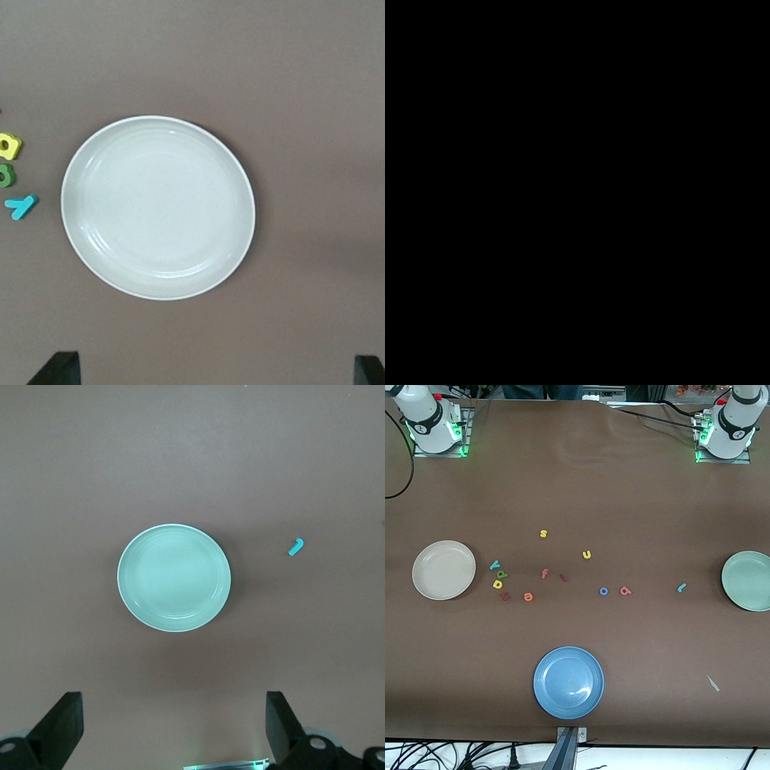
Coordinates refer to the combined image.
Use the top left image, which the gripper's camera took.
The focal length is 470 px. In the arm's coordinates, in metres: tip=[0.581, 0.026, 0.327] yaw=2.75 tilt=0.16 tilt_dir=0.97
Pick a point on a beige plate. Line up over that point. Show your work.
Beige plate: at (157, 207)
Where the gripper would land: (248, 166)
Gap right in the picture ≈ -0.098 m
Gap up in the picture ≈ -0.044 m
Picture right, in the arm's axes = (cos(yaw), sin(yaw)) = (cos(2.75), sin(2.75)) = (-0.924, 0.382)
Picture up, in the arm's axes = (-sin(yaw), cos(yaw)) = (-0.382, -0.924)
Move = gap right × picture right + gap up × picture up = -0.098 × (-0.924, 0.382) + (-0.044) × (-0.382, -0.924) = (0.107, 0.003) m
Target = tip + move = (0.581, 0.026) + (0.107, 0.003) = (0.688, 0.029) m
Distance to move = √(0.107² + 0.003²) = 0.107 m
Lined up before the move (within 0.02 m)? 0.107 ≥ 0.02, so no
